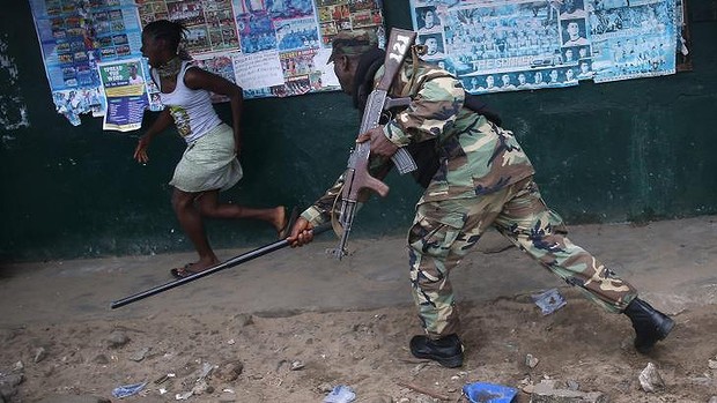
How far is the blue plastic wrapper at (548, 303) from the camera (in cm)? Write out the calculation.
Edge pixels: (537, 307), (560, 293)
Actual span: about 13.4 cm
Span in pixels = sqrt((560 - 537)^2 + (307 - 293)^2) = 27 px
Focal length: about 870 px
Distance = focal length * actual span / span in pixels = 870 * 13.4 / 27 = 431.8 cm
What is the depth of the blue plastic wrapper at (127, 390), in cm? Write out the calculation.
Edge pixels: (111, 393), (146, 384)
Actual span: about 17.5 cm
Span in pixels = sqrt((146 - 111)^2 + (393 - 384)^2) = 36 px
Distance = focal length * actual span / span in pixels = 870 * 17.5 / 36 = 422.9 cm
